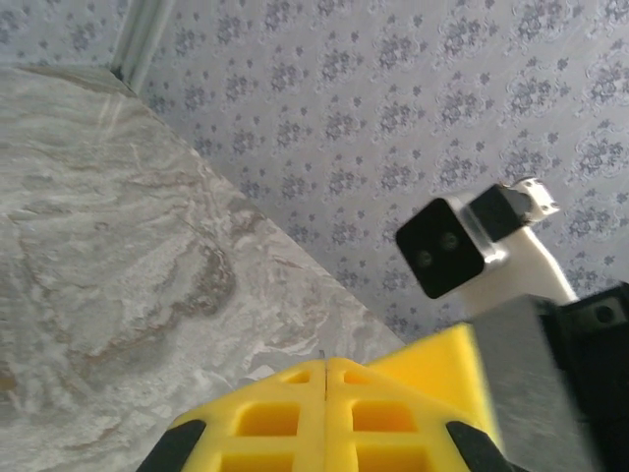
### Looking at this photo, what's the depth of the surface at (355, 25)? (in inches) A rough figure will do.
21 in

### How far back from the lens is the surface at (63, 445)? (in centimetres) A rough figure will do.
27 cm

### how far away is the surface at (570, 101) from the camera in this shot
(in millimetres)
471 mm

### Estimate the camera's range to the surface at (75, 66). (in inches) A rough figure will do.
23 in

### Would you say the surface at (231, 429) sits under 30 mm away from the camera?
nope

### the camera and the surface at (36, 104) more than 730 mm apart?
nope

